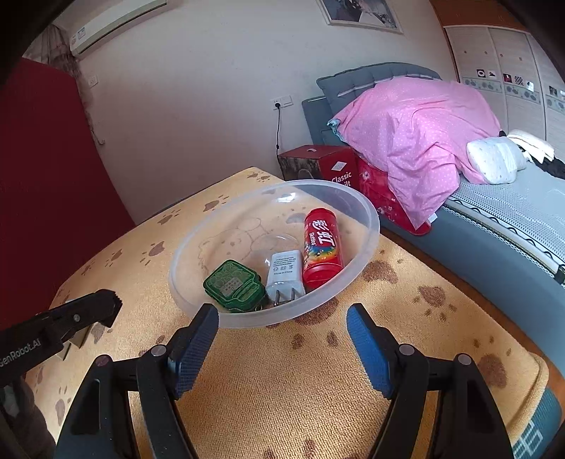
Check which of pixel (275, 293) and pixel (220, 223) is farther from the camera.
pixel (220, 223)
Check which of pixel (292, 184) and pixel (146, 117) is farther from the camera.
pixel (146, 117)
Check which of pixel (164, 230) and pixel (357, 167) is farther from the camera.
pixel (357, 167)
